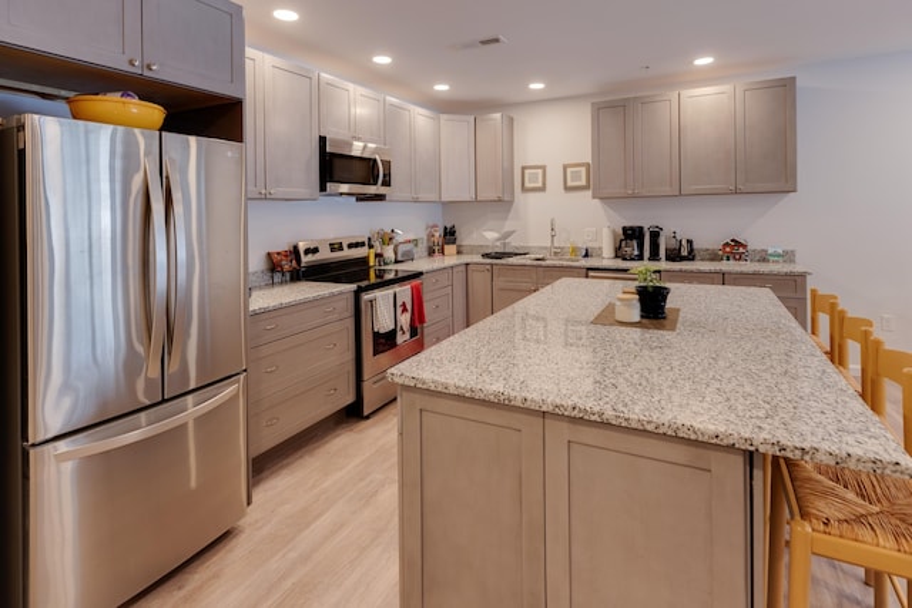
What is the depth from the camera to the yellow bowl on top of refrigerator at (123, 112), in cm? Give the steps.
Edge pixels: (68, 103), (165, 117)
Physical size across the view ≈ 34.8 cm
Size in pixels = sqrt((165 - 68)^2 + (117 - 103)^2) = 98 px
Focal length ≈ 540 px
Depth = focal length * physical size / size in pixels = 540 * 34.8 / 98 = 191.8 cm
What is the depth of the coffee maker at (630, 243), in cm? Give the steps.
Edge pixels: (630, 225), (630, 260)
Physical size across the view ≈ 32.6 cm
Size in pixels = 260 - 225 = 35 px
Depth = focal length * physical size / size in pixels = 540 * 32.6 / 35 = 503.0 cm
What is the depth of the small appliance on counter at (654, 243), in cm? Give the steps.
Edge pixels: (654, 225), (654, 261)
Physical size across the view ≈ 32.3 cm
Size in pixels = 261 - 225 = 36 px
Depth = focal length * physical size / size in pixels = 540 * 32.3 / 36 = 484.5 cm
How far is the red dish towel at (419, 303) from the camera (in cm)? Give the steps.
Edge pixels: (416, 280), (419, 326)
Physical size across the view ≈ 35.3 cm
Size in pixels = sqrt((419 - 416)^2 + (326 - 280)^2) = 46 px
Depth = focal length * physical size / size in pixels = 540 * 35.3 / 46 = 414.4 cm
